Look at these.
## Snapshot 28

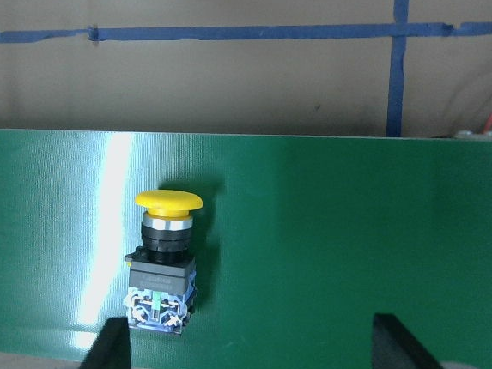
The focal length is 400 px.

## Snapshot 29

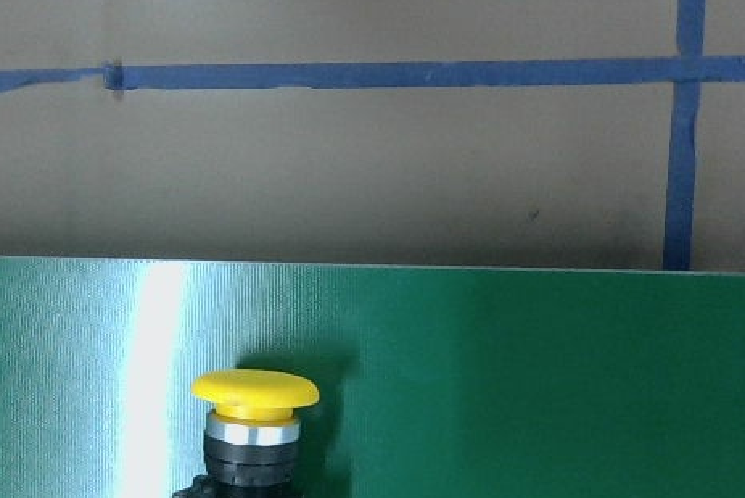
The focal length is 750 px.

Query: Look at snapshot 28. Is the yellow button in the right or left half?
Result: left
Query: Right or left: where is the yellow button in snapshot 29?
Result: left
